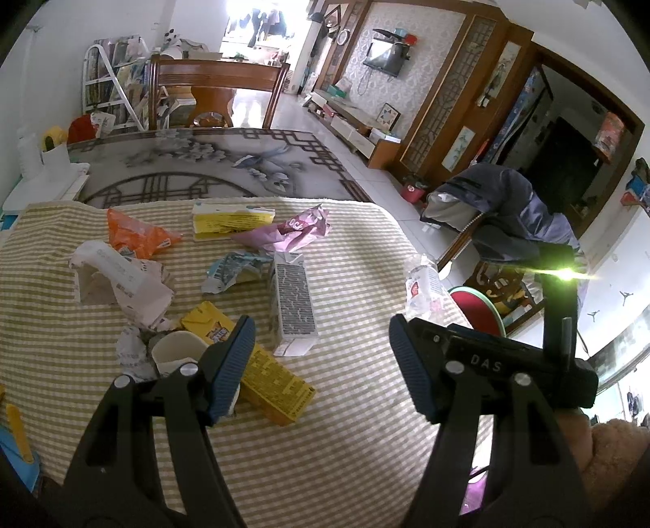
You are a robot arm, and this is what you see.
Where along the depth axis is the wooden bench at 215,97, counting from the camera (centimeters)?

57.2

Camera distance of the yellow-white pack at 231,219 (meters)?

0.322

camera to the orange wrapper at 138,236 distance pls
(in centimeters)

24.8

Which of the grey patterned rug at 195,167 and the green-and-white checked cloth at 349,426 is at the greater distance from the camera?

grey patterned rug

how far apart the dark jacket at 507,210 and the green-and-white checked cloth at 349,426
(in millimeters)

709

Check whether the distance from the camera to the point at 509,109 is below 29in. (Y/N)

N

